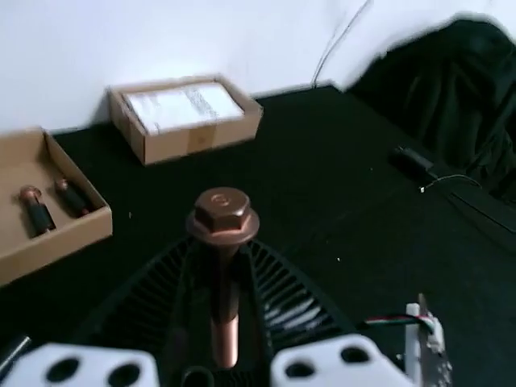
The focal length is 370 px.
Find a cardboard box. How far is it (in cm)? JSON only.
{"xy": [167, 145], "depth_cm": 43.6}
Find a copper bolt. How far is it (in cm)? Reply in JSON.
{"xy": [222, 221], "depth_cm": 11.3}
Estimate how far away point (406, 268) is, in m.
0.421
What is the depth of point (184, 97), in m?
0.475
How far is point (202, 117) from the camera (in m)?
0.458
